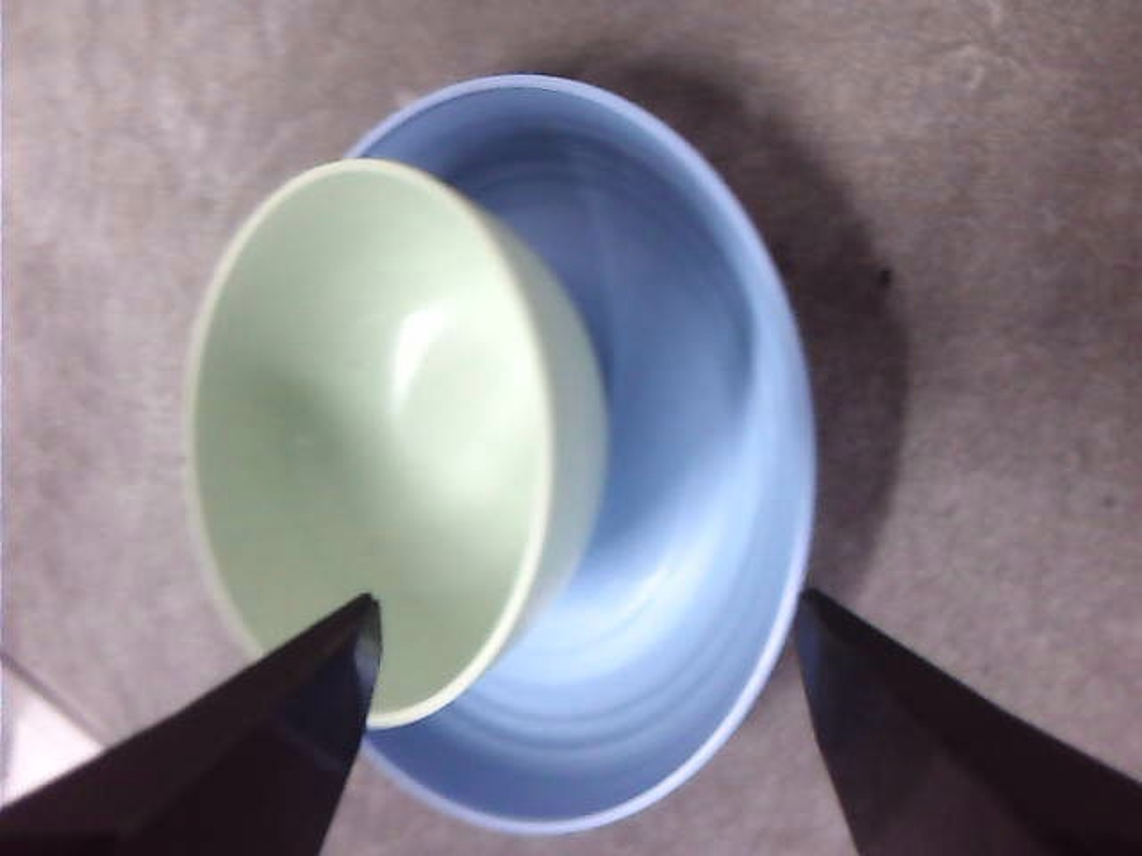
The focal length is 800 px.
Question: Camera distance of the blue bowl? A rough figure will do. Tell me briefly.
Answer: About 21 cm from the camera.

